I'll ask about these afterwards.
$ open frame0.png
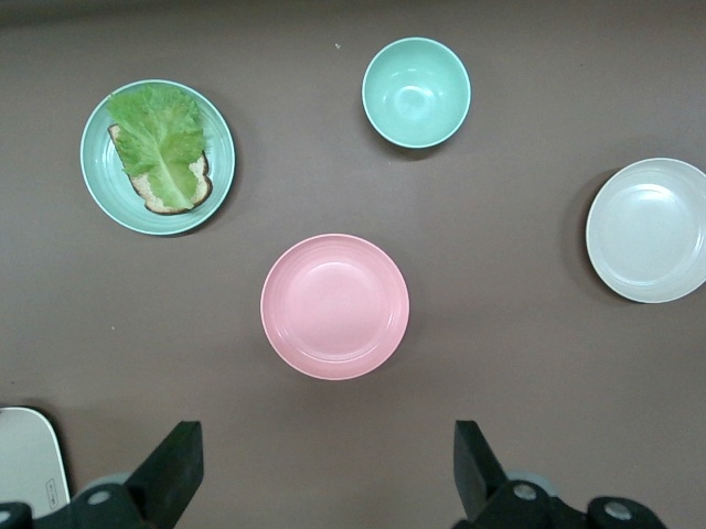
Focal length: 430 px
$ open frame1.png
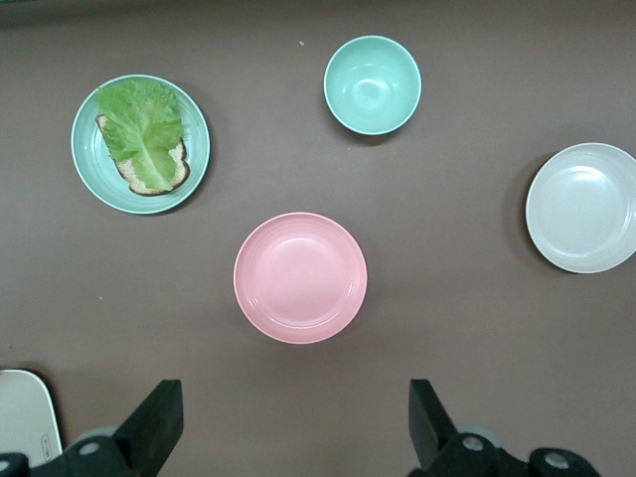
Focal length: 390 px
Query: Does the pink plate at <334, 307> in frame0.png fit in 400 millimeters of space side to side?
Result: Yes
